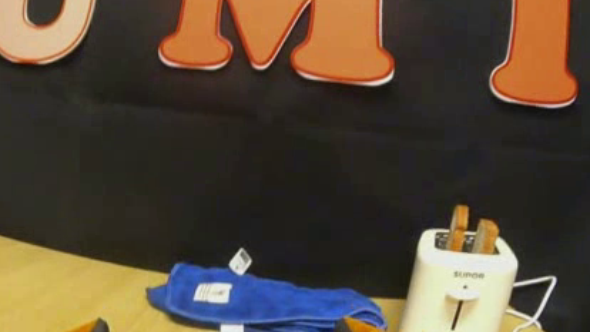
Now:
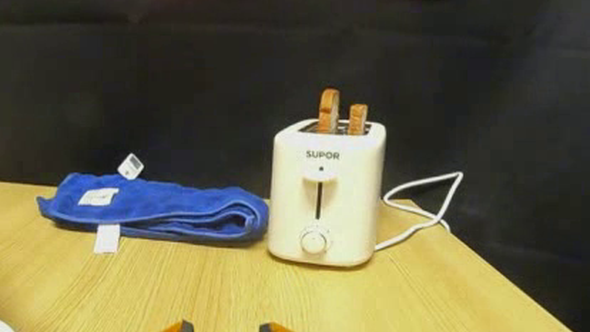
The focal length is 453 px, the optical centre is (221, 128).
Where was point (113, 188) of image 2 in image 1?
[226, 284]
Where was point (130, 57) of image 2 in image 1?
[258, 151]
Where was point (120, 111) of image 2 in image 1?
[239, 204]
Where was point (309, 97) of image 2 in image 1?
[433, 208]
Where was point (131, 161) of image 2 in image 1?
[241, 255]
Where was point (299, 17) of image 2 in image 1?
[433, 127]
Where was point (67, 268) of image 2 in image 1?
out of view
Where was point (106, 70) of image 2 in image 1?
[230, 161]
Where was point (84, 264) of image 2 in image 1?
out of view
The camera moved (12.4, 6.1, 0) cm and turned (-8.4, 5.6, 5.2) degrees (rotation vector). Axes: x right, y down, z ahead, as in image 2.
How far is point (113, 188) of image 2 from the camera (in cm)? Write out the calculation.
Match in image 1: (226, 284)
Lens distortion: too large to triangulate
Depth by eye ~ 66.4 cm
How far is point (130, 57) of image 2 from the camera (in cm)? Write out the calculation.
Match in image 1: (258, 151)
Lens distortion: too large to triangulate
Depth by eye ~ 66.4 cm
